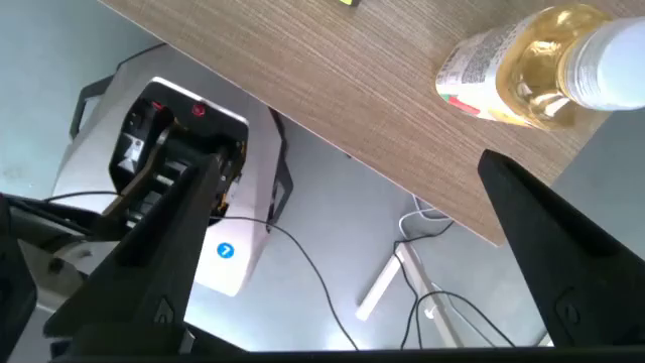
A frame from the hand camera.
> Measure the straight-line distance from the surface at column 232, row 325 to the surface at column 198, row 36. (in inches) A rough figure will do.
That's roughly 46 inches.
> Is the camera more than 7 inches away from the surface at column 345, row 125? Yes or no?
Yes
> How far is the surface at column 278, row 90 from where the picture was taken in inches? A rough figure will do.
12 inches, roughly.
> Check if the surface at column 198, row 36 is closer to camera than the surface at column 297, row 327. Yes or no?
Yes
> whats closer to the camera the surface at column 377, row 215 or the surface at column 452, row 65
The nearer one is the surface at column 452, row 65.
